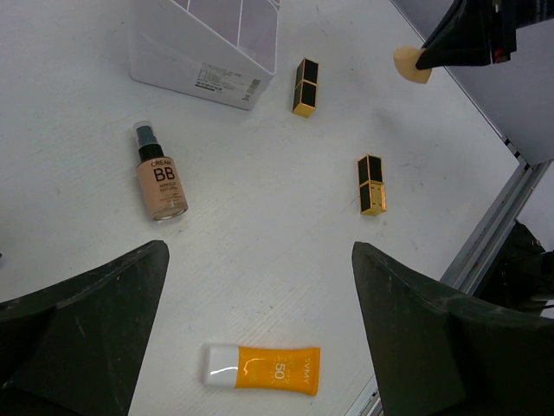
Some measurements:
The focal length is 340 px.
To line up with the white box seen at (210,49), should the gripper slide right or left?
Options: right | left

left

Picture-wise, does getting the white box seen at (210,49) to the beige bottle require moving it down or up?
Options: down | up

down

Holding the camera still, in which sideways direction must the beige bottle be moved to be centred in the image?
Options: left | right

right

